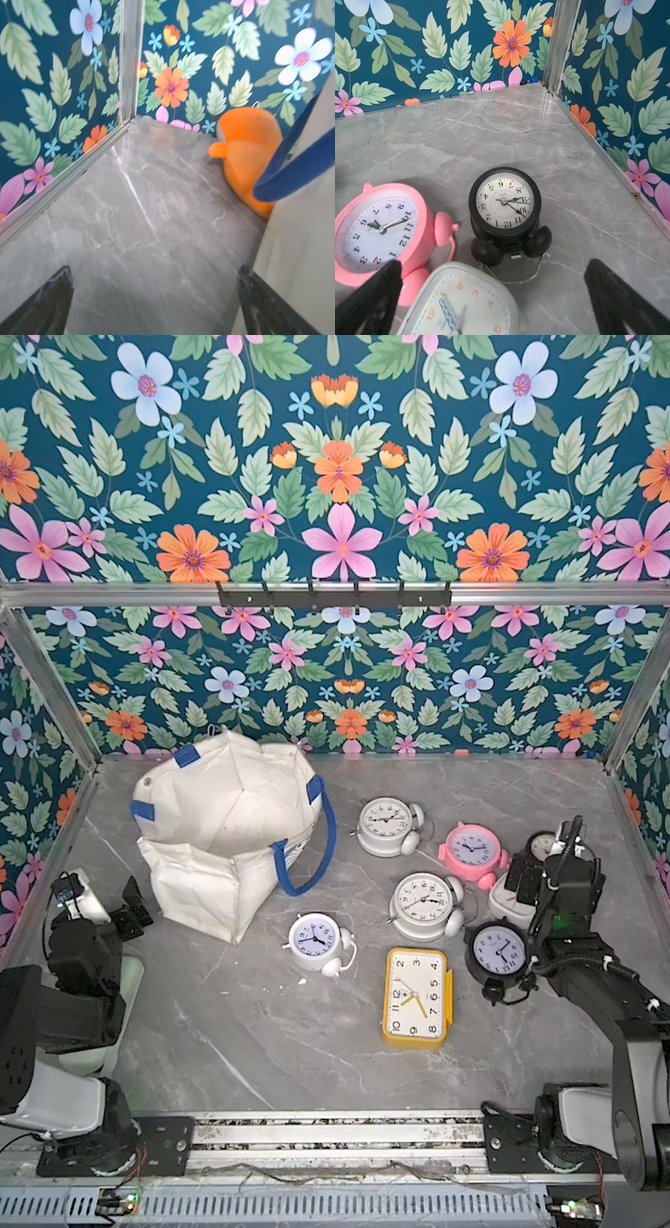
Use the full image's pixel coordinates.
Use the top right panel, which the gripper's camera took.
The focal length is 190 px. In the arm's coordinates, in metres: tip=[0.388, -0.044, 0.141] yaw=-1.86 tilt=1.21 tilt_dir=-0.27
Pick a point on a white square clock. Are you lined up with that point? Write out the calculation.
White square clock: at (458, 301)
Where the gripper would land, going straight down: (493, 299)
Offset right in the image ≈ -0.029 m
Offset up in the image ≈ 0.000 m
Image right, in the arm's axes = (cos(yaw), sin(yaw)) = (cos(-1.86), sin(-1.86)) = (-0.285, -0.958)
Image up, in the arm's axes = (-sin(yaw), cos(yaw)) = (0.958, -0.285)
Move = offset right × image right + offset up × image up = -0.029 × (-0.285, -0.958) + 0.000 × (0.958, -0.285) = (0.008, 0.028) m
New position = tip + move = (0.388, -0.044) + (0.008, 0.028) = (0.396, -0.016) m
Length of the move = √(0.008² + 0.028²) = 0.029 m
Lined up (within 0.02 m)? 0.029 ≥ 0.02, so no
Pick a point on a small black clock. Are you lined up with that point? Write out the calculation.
Small black clock: at (505, 203)
Where the gripper would land, going straight down: (493, 299)
Offset right in the image ≈ 0.015 m
Offset up in the image ≈ 0.088 m
Image right, in the arm's axes = (cos(yaw), sin(yaw)) = (cos(-1.86), sin(-1.86)) = (-0.285, -0.958)
Image up, in the arm's axes = (-sin(yaw), cos(yaw)) = (0.958, -0.285)
Move = offset right × image right + offset up × image up = 0.015 × (-0.285, -0.958) + 0.088 × (0.958, -0.285) = (0.080, -0.039) m
New position = tip + move = (0.388, -0.044) + (0.080, -0.039) = (0.468, -0.083) m
Length of the move = √(0.080² + (-0.039)²) = 0.089 m
Lined up (within 0.02 m)? 0.089 ≥ 0.02, so no
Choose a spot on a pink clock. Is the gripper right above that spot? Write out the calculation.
Pink clock: at (383, 229)
Where the gripper would land, going straight down: (493, 299)
Offset right in the image ≈ -0.123 m
Offset up in the image ≈ 0.063 m
Image right, in the arm's axes = (cos(yaw), sin(yaw)) = (cos(-1.86), sin(-1.86)) = (-0.285, -0.958)
Image up, in the arm's axes = (-sin(yaw), cos(yaw)) = (0.958, -0.285)
Move = offset right × image right + offset up × image up = -0.123 × (-0.285, -0.958) + 0.063 × (0.958, -0.285) = (0.095, 0.100) m
New position = tip + move = (0.388, -0.044) + (0.095, 0.100) = (0.483, 0.056) m
Length of the move = √(0.095² + 0.100²) = 0.138 m
Lined up (within 0.02 m)? 0.138 ≥ 0.02, so no
